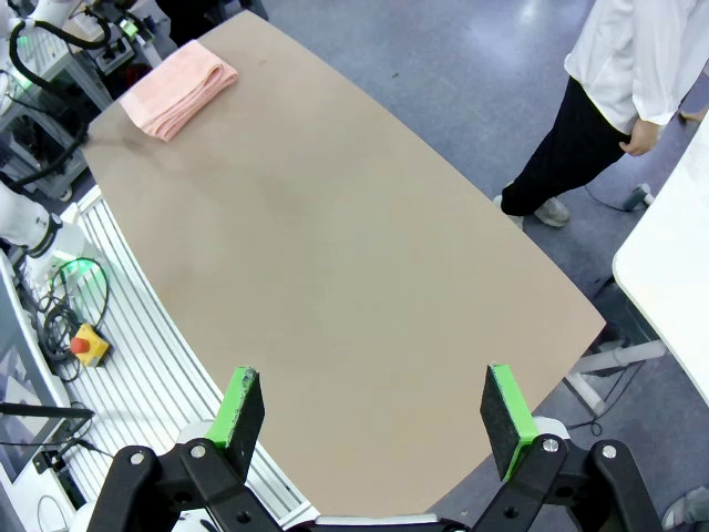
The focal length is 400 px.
Based on this photo, what's the distance between the spot at pixel 627,340 and the towel seen at 177,89?
1.58 m.
depth of the spot at pixel 58,174
1.92 m.
Checking: how far is the towel seen at 177,89 from my camera right now?
0.81 m.
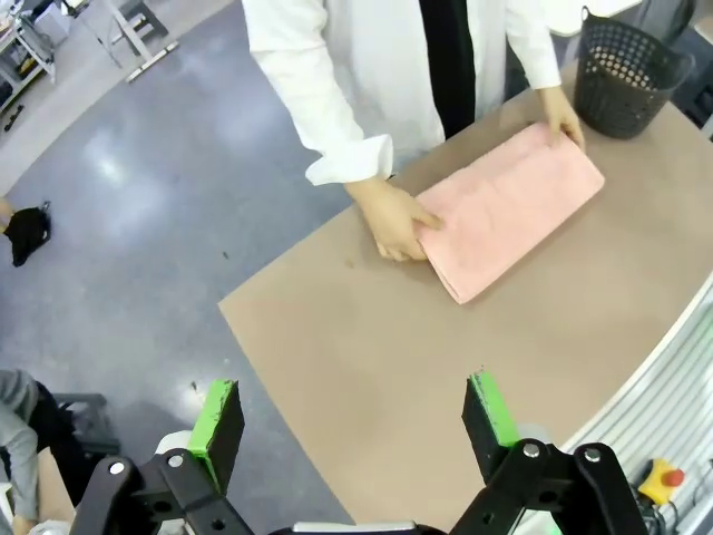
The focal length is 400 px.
Based on this photo, what's the distance between the spot at pixel 54,399 and the towel seen at 511,207?
1.74 m.
depth of the spot at pixel 451,350
0.67 m.
Checking: how far is the towel seen at 511,207 from my camera right now?
0.69 m.
